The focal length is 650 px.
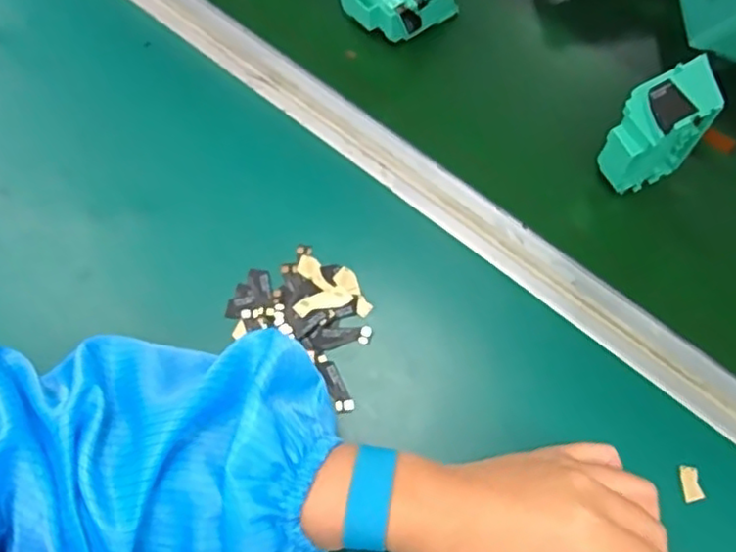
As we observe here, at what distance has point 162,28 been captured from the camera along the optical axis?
0.52 m

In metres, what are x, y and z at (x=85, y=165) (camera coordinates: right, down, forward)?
(-0.204, -0.079, 0.486)

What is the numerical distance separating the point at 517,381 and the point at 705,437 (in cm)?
11.9

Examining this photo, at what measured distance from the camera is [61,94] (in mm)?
506

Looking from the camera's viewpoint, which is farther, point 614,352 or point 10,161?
point 10,161

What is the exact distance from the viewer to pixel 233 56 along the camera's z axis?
1.668ft

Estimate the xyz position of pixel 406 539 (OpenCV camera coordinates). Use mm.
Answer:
(19, 127, 305)

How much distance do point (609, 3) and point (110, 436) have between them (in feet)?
1.63

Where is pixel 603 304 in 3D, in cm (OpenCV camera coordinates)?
(15.4, 1.9, 41.7)

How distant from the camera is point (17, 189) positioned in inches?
18.86

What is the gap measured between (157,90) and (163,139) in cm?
4.3

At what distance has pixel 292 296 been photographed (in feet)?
1.39

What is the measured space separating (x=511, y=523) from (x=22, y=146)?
0.43m

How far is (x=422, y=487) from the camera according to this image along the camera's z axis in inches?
12.34

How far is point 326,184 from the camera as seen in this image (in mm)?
461

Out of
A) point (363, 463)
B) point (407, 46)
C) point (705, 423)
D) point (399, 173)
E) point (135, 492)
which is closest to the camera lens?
point (135, 492)

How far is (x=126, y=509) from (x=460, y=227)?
27.1 cm

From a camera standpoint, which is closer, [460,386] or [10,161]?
[460,386]

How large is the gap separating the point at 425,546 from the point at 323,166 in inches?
10.61

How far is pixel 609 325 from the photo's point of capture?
1.349 ft

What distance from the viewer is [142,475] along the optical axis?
11.79 inches

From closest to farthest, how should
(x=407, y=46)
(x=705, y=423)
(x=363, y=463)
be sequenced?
(x=363, y=463)
(x=705, y=423)
(x=407, y=46)

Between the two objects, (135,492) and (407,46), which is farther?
(407,46)
